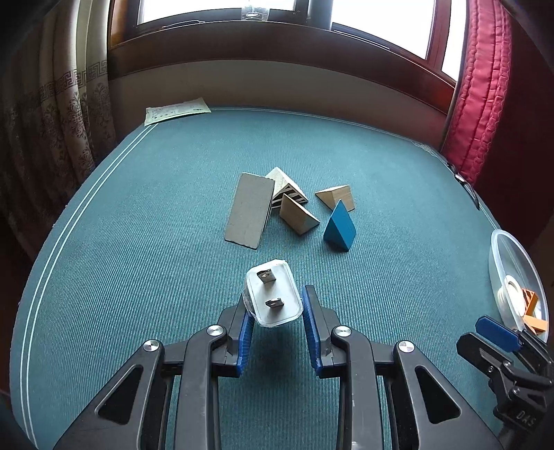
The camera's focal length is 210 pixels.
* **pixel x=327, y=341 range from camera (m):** 0.08
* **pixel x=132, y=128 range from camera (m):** 0.47
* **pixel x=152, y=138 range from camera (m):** 0.30
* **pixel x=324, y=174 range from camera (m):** 0.27
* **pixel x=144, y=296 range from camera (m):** 0.13
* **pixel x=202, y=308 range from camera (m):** 0.14
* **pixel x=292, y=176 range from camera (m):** 0.25
